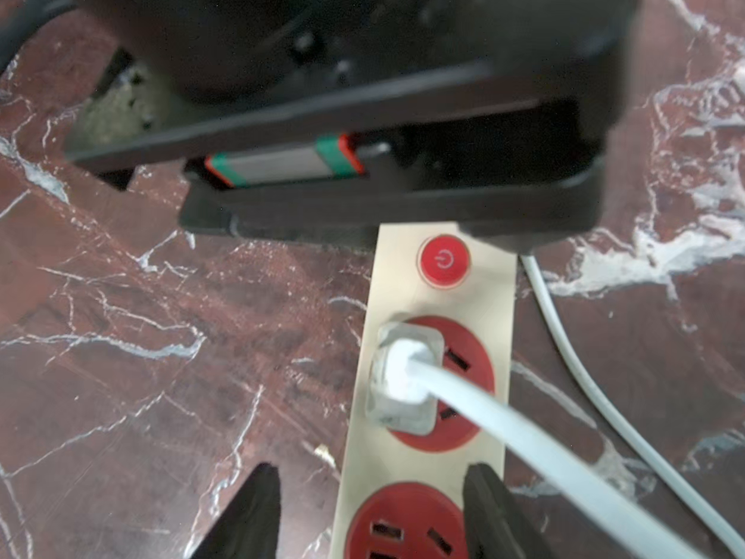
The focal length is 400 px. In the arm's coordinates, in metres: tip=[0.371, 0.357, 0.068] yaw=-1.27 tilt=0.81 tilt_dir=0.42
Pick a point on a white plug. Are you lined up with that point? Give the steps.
White plug: pixel (401, 405)
Going straight down, the gripper lands at: (380, 475)
Offset right in the image ~ 0.006 m
Offset up in the image ~ 0.018 m
Image right, in the arm's axes = (cos(yaw), sin(yaw)) = (cos(-1.27), sin(-1.27)) = (0.296, -0.955)
Image up, in the arm's axes = (-sin(yaw), cos(yaw)) = (0.955, 0.296)
Move = offset right * image right + offset up * image up = 0.006 * (0.296, -0.955) + 0.018 * (0.955, 0.296) = (0.019, 0.000) m
Target = tip + move = (0.371, 0.357) + (0.019, 0.000) = (0.390, 0.357) m
Distance to move = sqrt(0.019**2 + 0.000**2) = 0.019 m
Lined up (within 0.02 m)? 0.019 < 0.02, so yes
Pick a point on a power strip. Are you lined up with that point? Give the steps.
Power strip: pixel (429, 288)
Going straight down, the gripper lands at: (380, 475)
Offset right in the image ~ 0.015 m
Offset up in the image ~ 0.051 m
Image right, in the arm's axes = (cos(yaw), sin(yaw)) = (cos(-1.27), sin(-1.27)) = (0.296, -0.955)
Image up, in the arm's axes = (-sin(yaw), cos(yaw)) = (0.955, 0.296)
Move = offset right * image right + offset up * image up = 0.015 * (0.296, -0.955) + 0.051 * (0.955, 0.296) = (0.053, 0.001) m
Target = tip + move = (0.371, 0.357) + (0.053, 0.001) = (0.424, 0.358) m
Distance to move = sqrt(0.053**2 + 0.001**2) = 0.053 m
Lined up (within 0.02 m)? 0.053 >= 0.02, so no
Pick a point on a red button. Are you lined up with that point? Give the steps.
Red button: pixel (445, 256)
Going straight down, the gripper lands at: (380, 475)
Offset right in the image ~ 0.020 m
Offset up in the image ~ 0.061 m
Image right, in the arm's axes = (cos(yaw), sin(yaw)) = (cos(-1.27), sin(-1.27)) = (0.296, -0.955)
Image up, in the arm's axes = (-sin(yaw), cos(yaw)) = (0.955, 0.296)
Move = offset right * image right + offset up * image up = 0.020 * (0.296, -0.955) + 0.061 * (0.955, 0.296) = (0.064, -0.001) m
Target = tip + move = (0.371, 0.357) + (0.064, -0.001) = (0.435, 0.356) m
Distance to move = sqrt(0.064**2 + (-0.001)**2) = 0.064 m
Lined up (within 0.02 m)? 0.064 >= 0.02, so no
